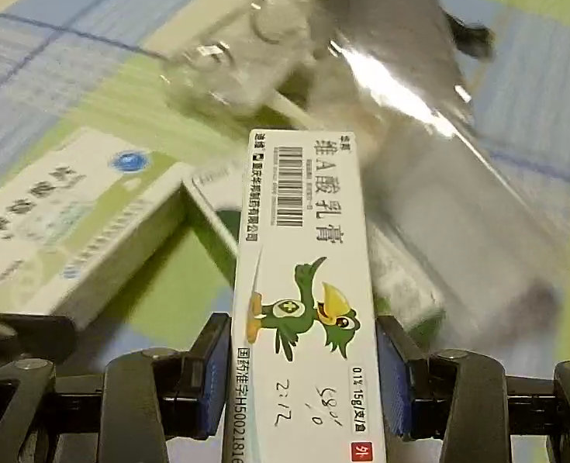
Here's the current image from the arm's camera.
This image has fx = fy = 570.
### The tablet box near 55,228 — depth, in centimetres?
22.1 centimetres

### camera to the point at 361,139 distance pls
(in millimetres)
272 millimetres

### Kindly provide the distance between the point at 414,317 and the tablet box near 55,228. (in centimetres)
14.2 centimetres

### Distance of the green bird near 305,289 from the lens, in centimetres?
14.1 centimetres

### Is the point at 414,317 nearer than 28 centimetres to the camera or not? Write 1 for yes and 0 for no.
1

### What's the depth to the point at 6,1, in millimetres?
421 millimetres

